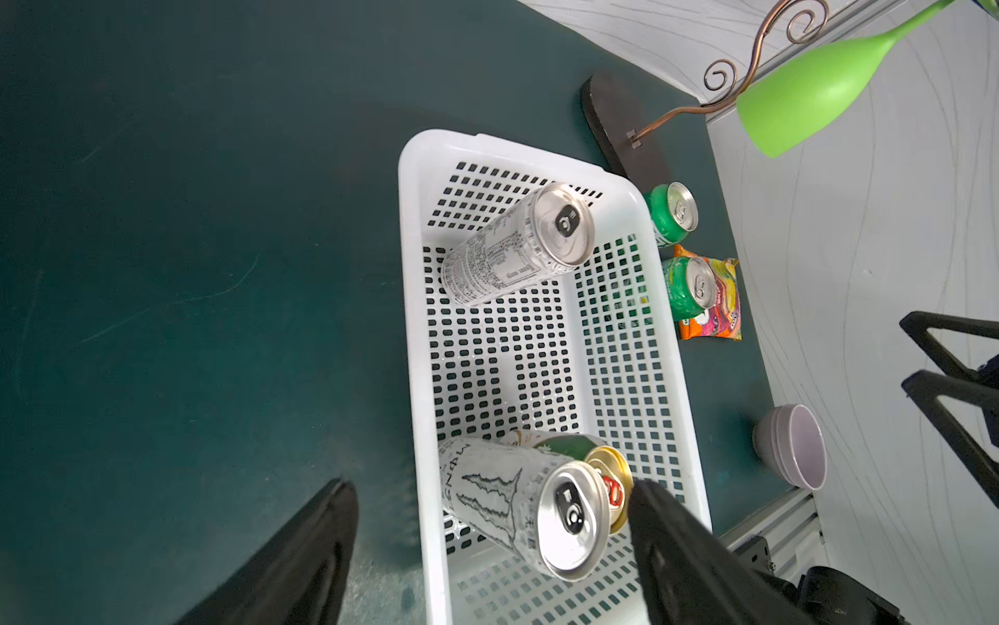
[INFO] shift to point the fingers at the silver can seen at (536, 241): 1.0 inches right, then 0.9 inches up.
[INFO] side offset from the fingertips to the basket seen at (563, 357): 3.0 inches right.
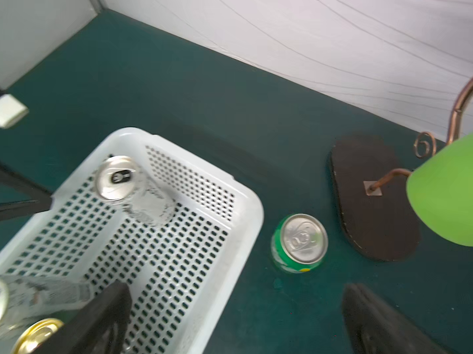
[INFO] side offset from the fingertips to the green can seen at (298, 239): 3.2 inches right.
